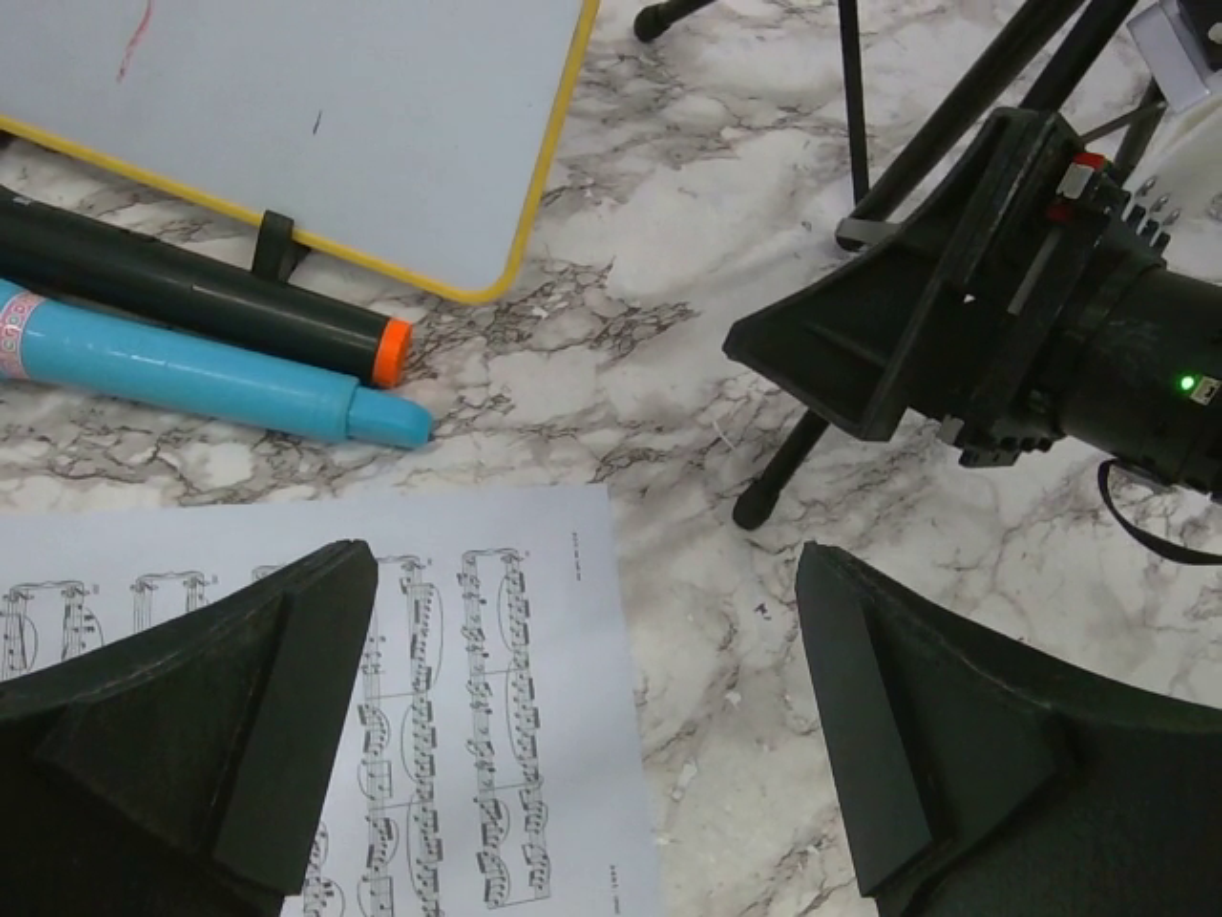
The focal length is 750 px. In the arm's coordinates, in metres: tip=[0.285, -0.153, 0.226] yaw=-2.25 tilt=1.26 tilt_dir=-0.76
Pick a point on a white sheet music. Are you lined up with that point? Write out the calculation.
White sheet music: at (485, 793)
Going straight down, the gripper lands at: (492, 673)
Gap right in the image ≈ 0.000 m
Gap up in the image ≈ -0.050 m
Image right, in the arm's axes = (cos(yaw), sin(yaw)) = (cos(-2.25), sin(-2.25)) = (-0.628, -0.778)
Image up, in the arm's axes = (-sin(yaw), cos(yaw)) = (0.778, -0.628)
Move = gap right * image right + gap up * image up = 0.000 * (-0.628, -0.778) + (-0.050) * (0.778, -0.628) = (-0.039, 0.031) m
Goal = tip + move = (0.285, -0.153) + (-0.039, 0.031) = (0.246, -0.122) m
Distance to move = sqrt((-0.039)^2 + 0.031^2) = 0.050 m
Lined up (within 0.02 m)? 0.050 >= 0.02, so no
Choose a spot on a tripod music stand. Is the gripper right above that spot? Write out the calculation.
Tripod music stand: at (1066, 71)
Going straight down, the gripper lands at: (492, 673)
Gap right in the image ≈ 0.175 m
Gap up in the image ≈ 0.192 m
Image right, in the arm's axes = (cos(yaw), sin(yaw)) = (cos(-2.25), sin(-2.25)) = (-0.628, -0.778)
Image up, in the arm's axes = (-sin(yaw), cos(yaw)) = (0.778, -0.628)
Move = gap right * image right + gap up * image up = 0.175 * (-0.628, -0.778) + 0.192 * (0.778, -0.628) = (0.039, -0.257) m
Goal = tip + move = (0.285, -0.153) + (0.039, -0.257) = (0.324, -0.410) m
Distance to move = sqrt(0.039^2 + (-0.257)^2) = 0.260 m
Lined up (within 0.02 m)? 0.260 >= 0.02, so no
